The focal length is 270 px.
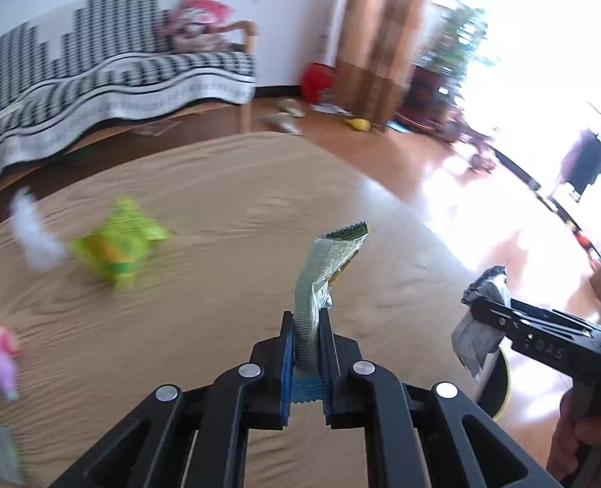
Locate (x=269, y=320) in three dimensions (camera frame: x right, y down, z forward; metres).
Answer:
(-0.027, 0.065, 0.221)

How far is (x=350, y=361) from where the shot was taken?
0.082 metres

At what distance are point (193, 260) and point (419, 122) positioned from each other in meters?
2.418

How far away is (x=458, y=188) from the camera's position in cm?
150.1

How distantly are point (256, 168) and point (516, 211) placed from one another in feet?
6.878

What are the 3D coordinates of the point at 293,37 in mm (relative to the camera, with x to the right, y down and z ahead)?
(-58, -1616, 1628)

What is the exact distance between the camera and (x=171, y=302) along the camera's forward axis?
21.3 cm

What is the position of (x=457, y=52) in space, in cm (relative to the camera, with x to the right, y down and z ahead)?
(137.7, -170.8, 160.0)

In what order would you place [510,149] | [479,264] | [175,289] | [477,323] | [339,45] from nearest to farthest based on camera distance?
[477,323] < [175,289] < [479,264] < [339,45] < [510,149]

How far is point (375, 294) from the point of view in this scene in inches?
10.26

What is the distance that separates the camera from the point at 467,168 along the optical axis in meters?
1.807

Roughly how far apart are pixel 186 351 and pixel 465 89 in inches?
117.19

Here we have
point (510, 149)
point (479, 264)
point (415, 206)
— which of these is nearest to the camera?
point (479, 264)

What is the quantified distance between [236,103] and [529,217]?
225.4 centimetres

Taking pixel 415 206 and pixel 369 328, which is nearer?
pixel 369 328

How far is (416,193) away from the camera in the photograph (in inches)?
51.18

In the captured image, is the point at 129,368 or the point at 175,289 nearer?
the point at 129,368

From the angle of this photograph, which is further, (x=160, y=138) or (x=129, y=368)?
(x=160, y=138)

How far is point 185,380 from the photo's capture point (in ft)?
0.560

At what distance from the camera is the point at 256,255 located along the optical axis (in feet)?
0.876

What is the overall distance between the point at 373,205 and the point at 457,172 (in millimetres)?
1764

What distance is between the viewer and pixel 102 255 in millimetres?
192

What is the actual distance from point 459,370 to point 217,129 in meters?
1.564
